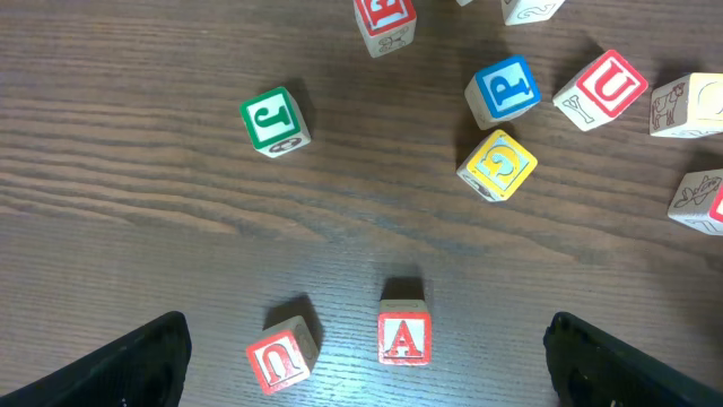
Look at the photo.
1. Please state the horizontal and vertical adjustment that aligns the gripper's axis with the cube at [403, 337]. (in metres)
Right by 0.023 m; down by 0.087 m
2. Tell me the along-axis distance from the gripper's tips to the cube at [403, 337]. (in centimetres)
8.2 cm
